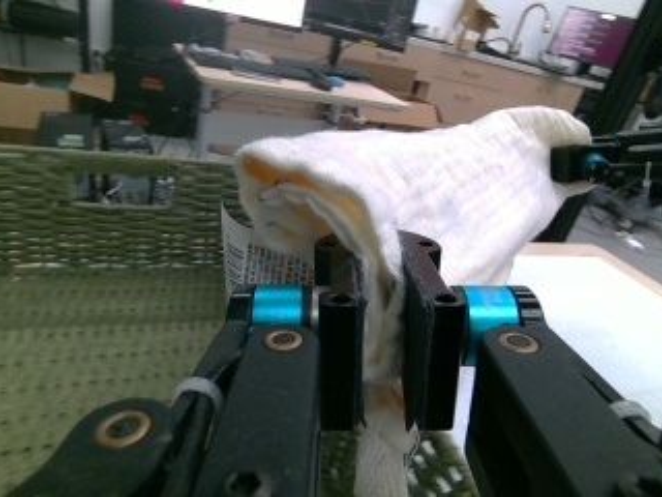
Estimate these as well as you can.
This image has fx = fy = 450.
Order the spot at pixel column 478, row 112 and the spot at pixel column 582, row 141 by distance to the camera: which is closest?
the spot at pixel column 582, row 141
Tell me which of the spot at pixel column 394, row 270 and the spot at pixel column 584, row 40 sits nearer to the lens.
the spot at pixel column 394, row 270
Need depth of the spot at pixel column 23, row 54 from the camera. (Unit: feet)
8.4ft
